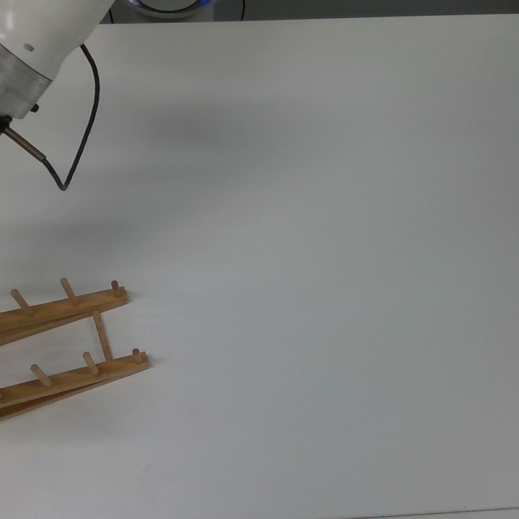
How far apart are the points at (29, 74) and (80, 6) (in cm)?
7.3
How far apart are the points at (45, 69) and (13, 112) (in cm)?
4.8
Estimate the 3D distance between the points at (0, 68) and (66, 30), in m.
0.07
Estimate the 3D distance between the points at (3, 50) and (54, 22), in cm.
4.8
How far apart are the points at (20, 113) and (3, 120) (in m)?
0.02
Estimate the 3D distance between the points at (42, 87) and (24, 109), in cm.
2.6
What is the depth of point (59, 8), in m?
0.54
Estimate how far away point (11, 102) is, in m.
0.56
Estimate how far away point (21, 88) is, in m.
0.56
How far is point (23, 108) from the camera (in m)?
0.58
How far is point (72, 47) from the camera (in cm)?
57.7
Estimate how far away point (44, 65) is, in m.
0.56
